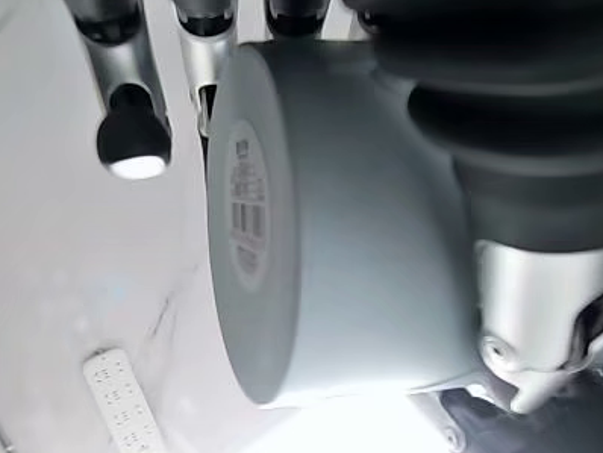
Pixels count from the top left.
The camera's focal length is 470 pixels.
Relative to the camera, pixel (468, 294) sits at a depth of 87 mm.
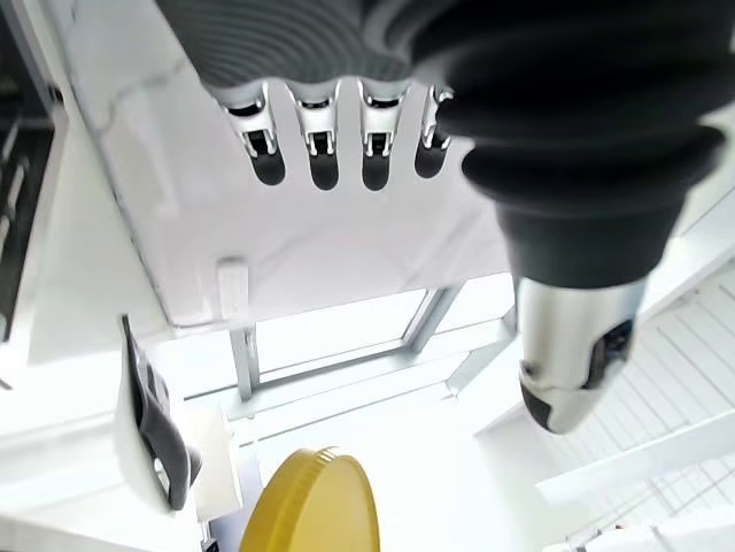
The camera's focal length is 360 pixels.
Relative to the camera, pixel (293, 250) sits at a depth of 813 mm.
